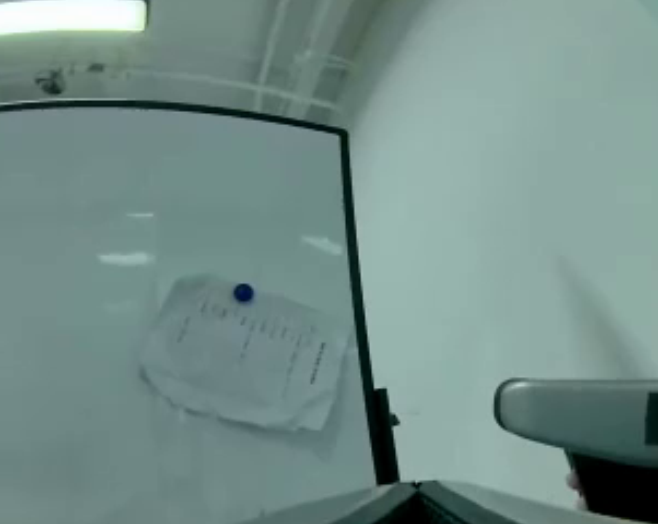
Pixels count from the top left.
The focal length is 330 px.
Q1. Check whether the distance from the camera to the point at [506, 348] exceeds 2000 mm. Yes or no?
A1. No

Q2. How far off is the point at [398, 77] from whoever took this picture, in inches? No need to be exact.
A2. Roughly 63 in.

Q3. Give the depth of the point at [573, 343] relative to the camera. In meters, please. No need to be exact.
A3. That's 0.58 m.

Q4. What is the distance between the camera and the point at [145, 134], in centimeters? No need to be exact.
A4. The depth is 63 cm.

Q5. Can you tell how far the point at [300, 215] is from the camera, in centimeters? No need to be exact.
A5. 64 cm from the camera.

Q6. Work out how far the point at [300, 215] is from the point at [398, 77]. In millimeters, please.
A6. My estimate is 1340 mm.

